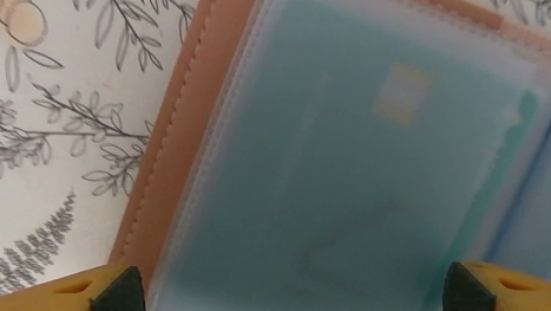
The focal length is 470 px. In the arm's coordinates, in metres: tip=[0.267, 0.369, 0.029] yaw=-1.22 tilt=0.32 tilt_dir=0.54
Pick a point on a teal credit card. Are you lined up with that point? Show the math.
Teal credit card: at (362, 144)
Going straight down, the gripper lands at: (296, 272)
Error right in the image ≈ 0.014 m
Error up in the image ≈ 0.028 m
Image right, in the arm's axes = (cos(yaw), sin(yaw)) = (cos(-1.22), sin(-1.22)) = (0.344, -0.939)
Image up, in the arm's axes = (-sin(yaw), cos(yaw)) = (0.939, 0.344)
Move = error right * image right + error up * image up = 0.014 * (0.344, -0.939) + 0.028 * (0.939, 0.344) = (0.031, -0.004) m
Goal = tip + move = (0.267, 0.369) + (0.031, -0.004) = (0.298, 0.365) m
Length of the move = sqrt(0.031^2 + (-0.004)^2) = 0.031 m
Lined up (within 0.02 m)? 0.031 >= 0.02, so no
